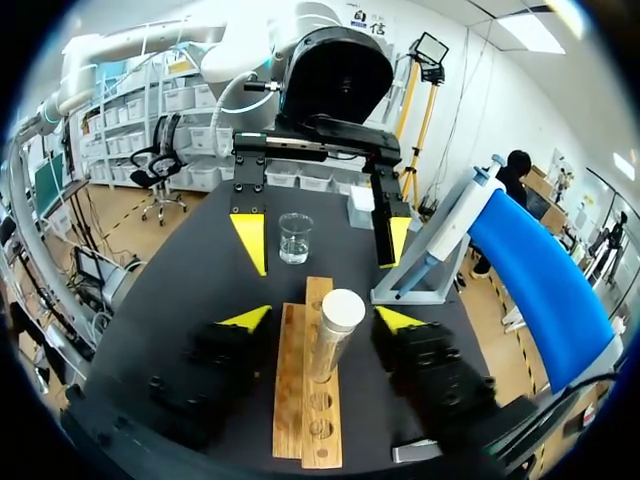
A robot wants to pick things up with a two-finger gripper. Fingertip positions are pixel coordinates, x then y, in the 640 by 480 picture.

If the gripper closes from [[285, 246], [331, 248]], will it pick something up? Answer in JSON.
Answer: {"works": false, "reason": "finger_hits_object"}

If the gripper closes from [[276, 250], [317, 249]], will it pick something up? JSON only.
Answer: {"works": false, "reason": "slips"}

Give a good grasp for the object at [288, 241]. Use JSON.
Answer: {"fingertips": [[273, 233], [316, 236]]}

